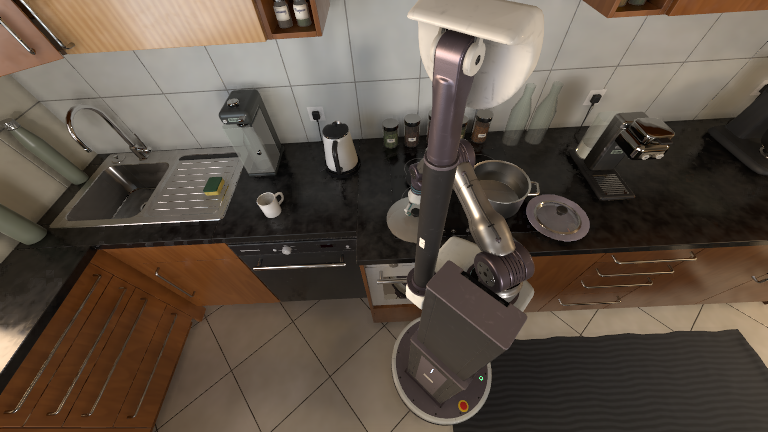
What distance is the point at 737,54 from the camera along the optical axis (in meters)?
1.247

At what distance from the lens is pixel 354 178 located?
1.365 meters

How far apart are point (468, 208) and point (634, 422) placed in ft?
5.700

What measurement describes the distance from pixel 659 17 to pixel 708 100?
2.163 feet

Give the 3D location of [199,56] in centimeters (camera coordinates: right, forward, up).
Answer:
(-78.0, 118.3, 67.4)

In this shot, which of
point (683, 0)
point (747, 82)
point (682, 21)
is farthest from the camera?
point (747, 82)

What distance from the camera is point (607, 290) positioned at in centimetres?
147.8

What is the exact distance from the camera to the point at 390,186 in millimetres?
1322

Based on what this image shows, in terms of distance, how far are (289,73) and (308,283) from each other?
109.3 cm

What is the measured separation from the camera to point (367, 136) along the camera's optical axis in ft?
5.031

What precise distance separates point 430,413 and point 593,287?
98.3cm

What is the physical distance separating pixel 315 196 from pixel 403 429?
1.314 metres

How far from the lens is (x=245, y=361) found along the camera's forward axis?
1728mm

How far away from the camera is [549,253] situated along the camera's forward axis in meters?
1.091

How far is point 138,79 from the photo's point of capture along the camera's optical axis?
1250 millimetres

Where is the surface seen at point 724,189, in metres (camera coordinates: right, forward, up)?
(1.487, 1.222, 0.116)

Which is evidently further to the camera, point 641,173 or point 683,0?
point 641,173

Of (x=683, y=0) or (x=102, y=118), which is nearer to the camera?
(x=683, y=0)

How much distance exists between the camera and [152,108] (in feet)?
4.471

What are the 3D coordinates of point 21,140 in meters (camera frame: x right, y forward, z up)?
(-1.572, 1.213, 0.327)

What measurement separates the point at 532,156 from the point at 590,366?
1.276 meters

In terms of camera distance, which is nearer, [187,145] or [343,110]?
[343,110]

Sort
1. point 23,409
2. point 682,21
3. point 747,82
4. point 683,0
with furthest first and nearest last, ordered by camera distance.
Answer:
point 747,82, point 682,21, point 23,409, point 683,0
